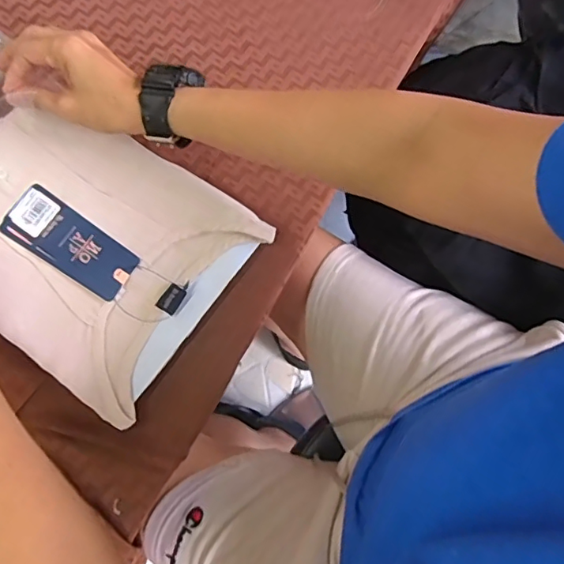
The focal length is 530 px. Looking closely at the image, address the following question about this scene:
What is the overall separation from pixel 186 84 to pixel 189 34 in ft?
0.536

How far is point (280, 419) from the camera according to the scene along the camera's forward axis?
1065 millimetres

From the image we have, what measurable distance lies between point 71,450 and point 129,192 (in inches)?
9.13

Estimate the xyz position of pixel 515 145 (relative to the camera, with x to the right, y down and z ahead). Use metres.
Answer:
(0.132, -0.077, 0.301)

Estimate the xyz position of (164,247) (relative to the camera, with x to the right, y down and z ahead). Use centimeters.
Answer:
(-10.7, -3.2, 47.5)

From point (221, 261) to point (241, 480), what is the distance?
9.70 inches

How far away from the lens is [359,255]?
24.65 inches

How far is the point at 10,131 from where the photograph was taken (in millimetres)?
465

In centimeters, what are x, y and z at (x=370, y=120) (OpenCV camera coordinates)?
(5.9, -10.9, 35.3)

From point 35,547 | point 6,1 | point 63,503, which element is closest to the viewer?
point 35,547

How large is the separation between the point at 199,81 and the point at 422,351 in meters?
0.351

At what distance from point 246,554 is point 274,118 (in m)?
0.400

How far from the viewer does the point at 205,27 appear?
549 mm

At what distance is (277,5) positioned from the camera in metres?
0.561

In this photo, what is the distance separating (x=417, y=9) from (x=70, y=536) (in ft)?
1.912

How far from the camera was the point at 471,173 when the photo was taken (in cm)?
31.5

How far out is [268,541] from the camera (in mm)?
517

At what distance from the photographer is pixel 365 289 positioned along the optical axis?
60.1 centimetres

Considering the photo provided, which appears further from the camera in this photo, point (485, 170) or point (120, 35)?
point (120, 35)

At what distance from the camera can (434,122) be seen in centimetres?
34.1

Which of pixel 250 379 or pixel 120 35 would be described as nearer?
pixel 120 35

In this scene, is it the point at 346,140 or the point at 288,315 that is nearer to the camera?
the point at 346,140

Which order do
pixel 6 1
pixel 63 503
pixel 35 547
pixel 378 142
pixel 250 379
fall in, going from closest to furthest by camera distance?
pixel 35 547
pixel 63 503
pixel 378 142
pixel 6 1
pixel 250 379
